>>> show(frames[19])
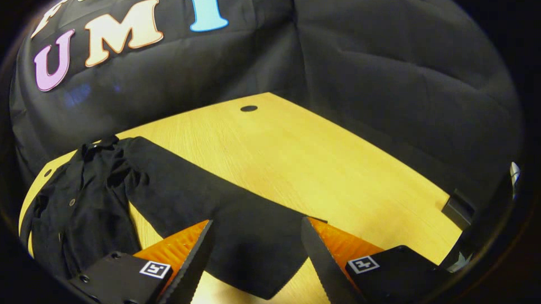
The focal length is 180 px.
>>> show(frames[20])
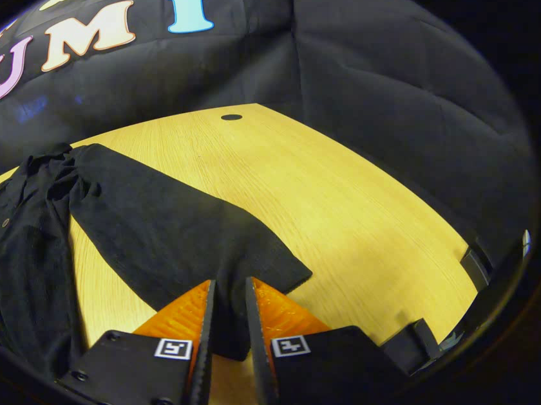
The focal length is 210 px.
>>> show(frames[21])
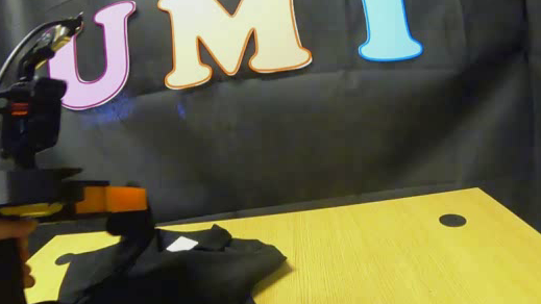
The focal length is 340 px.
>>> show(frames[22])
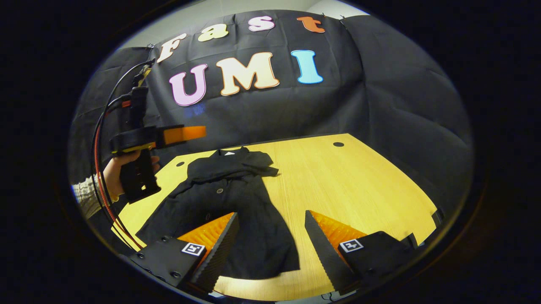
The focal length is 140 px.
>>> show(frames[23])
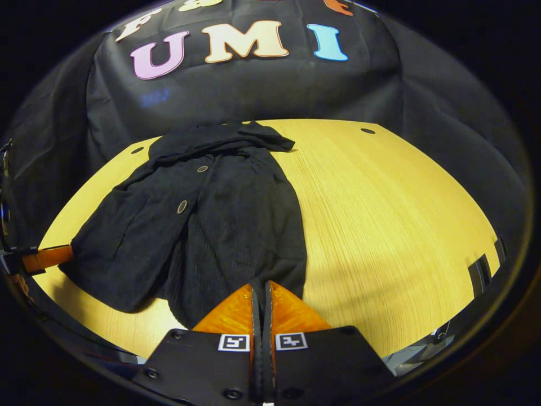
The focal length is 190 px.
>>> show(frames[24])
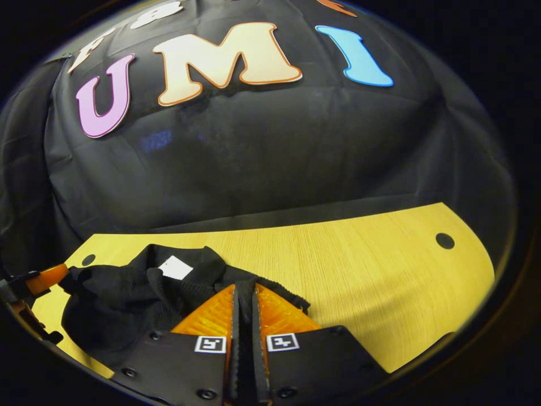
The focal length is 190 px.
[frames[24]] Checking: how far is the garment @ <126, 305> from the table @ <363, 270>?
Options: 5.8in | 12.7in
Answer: 12.7in
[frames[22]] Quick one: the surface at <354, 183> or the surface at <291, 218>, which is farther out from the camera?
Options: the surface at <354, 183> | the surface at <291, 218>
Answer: the surface at <354, 183>
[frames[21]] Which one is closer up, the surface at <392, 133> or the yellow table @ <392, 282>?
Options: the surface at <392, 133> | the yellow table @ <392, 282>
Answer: the yellow table @ <392, 282>
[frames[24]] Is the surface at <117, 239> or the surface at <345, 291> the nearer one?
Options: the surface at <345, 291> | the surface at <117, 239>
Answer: the surface at <345, 291>
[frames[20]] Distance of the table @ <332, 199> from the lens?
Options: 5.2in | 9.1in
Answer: 9.1in
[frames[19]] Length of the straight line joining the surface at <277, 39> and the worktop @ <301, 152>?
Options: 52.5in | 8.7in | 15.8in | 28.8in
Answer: 28.8in
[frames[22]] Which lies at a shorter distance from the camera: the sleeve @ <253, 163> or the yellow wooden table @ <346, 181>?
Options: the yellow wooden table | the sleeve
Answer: the yellow wooden table
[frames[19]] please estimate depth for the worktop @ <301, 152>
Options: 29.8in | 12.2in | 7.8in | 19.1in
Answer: 12.2in
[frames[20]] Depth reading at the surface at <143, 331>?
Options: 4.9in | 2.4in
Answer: 2.4in
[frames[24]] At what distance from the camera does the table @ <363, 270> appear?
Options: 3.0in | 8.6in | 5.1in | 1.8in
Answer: 8.6in
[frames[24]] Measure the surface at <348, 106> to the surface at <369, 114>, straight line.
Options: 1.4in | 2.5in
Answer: 2.5in
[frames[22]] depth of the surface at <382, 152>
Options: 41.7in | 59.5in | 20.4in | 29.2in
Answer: 29.2in
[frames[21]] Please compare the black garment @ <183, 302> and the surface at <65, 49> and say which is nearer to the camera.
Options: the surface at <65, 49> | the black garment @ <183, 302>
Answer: the black garment @ <183, 302>
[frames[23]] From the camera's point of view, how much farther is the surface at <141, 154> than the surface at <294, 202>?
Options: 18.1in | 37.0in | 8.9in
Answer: 8.9in
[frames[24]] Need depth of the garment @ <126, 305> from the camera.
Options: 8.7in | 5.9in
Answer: 5.9in
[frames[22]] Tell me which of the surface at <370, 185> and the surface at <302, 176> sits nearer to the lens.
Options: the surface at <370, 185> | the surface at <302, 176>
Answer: the surface at <370, 185>
